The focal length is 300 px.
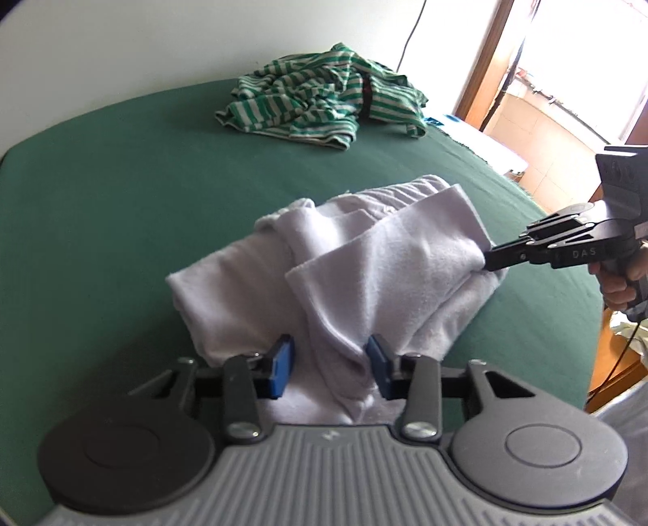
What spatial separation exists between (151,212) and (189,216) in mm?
41

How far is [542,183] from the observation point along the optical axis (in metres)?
2.158

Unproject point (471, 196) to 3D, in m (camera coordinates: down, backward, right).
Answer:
(-0.105, -0.405, 0.204)

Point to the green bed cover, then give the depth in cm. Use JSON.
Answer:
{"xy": [101, 227], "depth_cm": 21.5}

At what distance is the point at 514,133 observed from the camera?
2.172 metres

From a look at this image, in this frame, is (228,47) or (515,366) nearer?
(515,366)

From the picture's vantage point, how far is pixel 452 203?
0.226 m

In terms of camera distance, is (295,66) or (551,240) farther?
(295,66)

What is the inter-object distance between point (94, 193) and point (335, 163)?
0.294 meters

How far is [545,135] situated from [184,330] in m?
2.896

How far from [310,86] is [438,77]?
3.207 feet

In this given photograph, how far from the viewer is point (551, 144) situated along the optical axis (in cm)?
195.1

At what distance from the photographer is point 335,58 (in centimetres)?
43.1

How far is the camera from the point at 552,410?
5.8 centimetres

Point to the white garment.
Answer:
(377,267)

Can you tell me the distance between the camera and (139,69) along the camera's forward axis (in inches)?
15.25

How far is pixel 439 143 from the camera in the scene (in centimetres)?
51.9

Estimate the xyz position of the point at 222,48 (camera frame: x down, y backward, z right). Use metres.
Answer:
(-0.463, -0.478, -0.233)

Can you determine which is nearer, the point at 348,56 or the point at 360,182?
the point at 360,182
